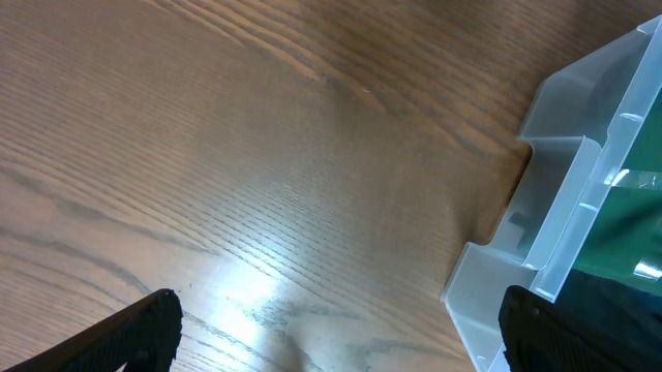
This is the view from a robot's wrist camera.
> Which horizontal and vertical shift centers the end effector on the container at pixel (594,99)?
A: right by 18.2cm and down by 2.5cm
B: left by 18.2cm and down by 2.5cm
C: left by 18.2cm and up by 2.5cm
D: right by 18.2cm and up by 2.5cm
D
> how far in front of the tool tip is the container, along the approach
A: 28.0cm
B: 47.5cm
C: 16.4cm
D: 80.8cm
C
